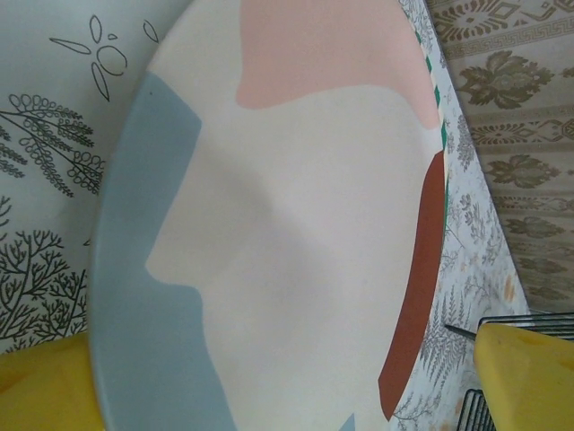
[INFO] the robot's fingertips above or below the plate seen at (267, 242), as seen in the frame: Below
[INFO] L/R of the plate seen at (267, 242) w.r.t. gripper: Left
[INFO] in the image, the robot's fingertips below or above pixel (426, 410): Above
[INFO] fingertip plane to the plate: 2.3in
